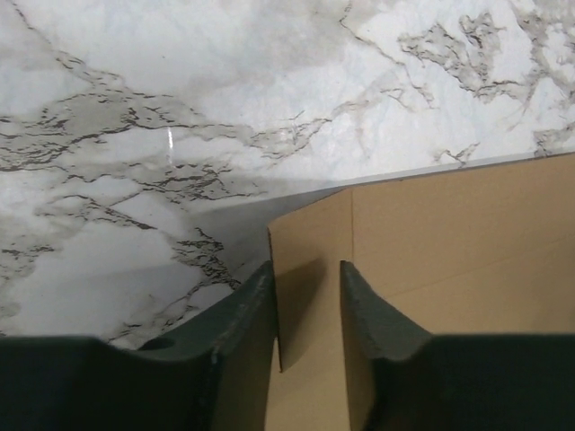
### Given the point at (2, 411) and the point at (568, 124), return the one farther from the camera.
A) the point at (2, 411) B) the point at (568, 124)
B)

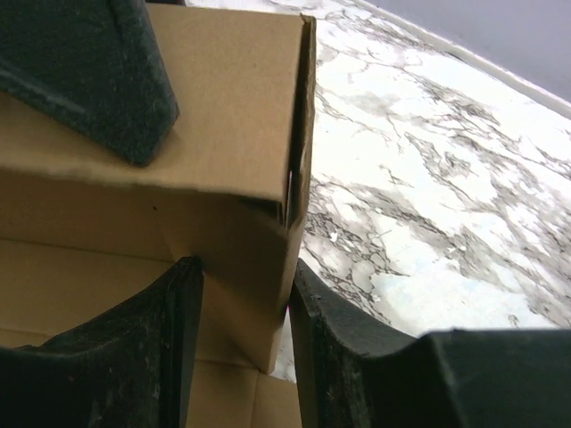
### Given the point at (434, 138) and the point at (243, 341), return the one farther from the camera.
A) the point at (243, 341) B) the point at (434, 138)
B)

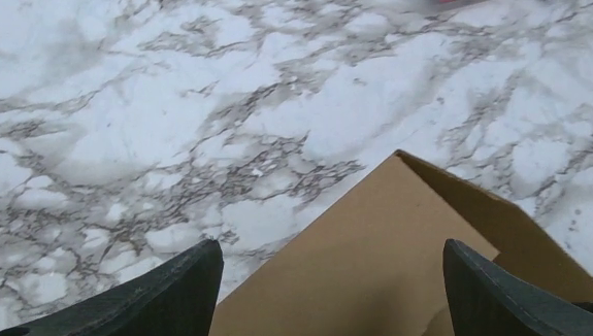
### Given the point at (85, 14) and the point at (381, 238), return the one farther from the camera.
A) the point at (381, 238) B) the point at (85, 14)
B)

